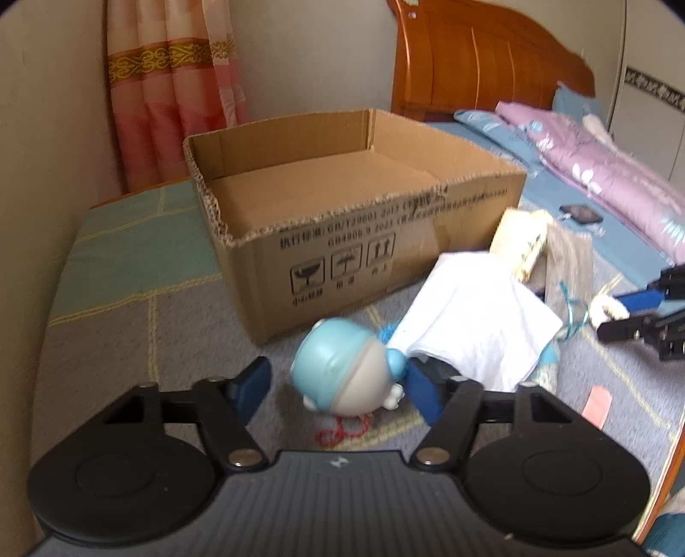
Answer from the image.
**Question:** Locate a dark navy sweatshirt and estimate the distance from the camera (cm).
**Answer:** I'd need a view that shows the dark navy sweatshirt, and this one doesn't.

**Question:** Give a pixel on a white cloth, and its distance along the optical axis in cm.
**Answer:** (475, 326), 15.0cm

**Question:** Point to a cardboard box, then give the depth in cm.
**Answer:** (364, 240), 17.6cm

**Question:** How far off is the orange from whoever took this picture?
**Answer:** I can't find the orange in this picture.

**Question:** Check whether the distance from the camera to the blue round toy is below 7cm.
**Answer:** No.

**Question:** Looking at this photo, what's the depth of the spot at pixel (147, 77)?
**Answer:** 46.1cm.

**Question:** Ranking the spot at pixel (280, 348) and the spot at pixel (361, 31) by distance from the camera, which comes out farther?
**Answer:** The spot at pixel (361, 31).

